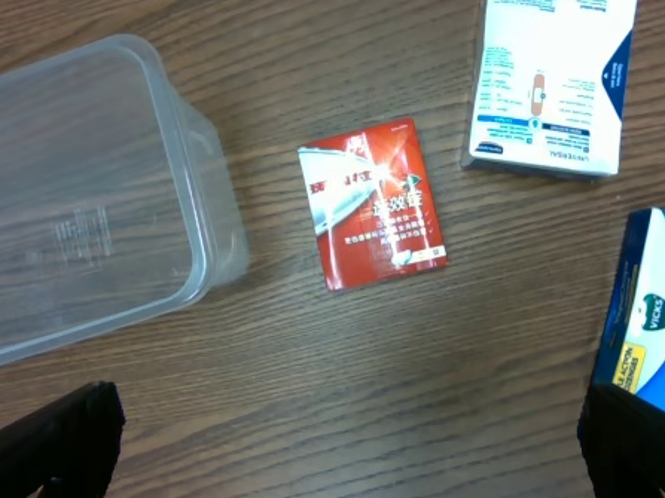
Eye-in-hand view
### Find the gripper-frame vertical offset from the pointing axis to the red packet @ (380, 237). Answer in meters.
0.045 meters down

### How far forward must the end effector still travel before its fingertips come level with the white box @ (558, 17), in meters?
0.218 meters

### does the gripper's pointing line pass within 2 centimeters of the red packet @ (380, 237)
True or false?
false

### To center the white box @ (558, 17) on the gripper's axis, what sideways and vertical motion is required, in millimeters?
116 millimeters right; 70 millimeters up

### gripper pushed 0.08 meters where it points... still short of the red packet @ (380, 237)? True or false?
true

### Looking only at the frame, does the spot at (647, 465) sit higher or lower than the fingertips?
lower

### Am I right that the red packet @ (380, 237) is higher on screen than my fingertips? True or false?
true

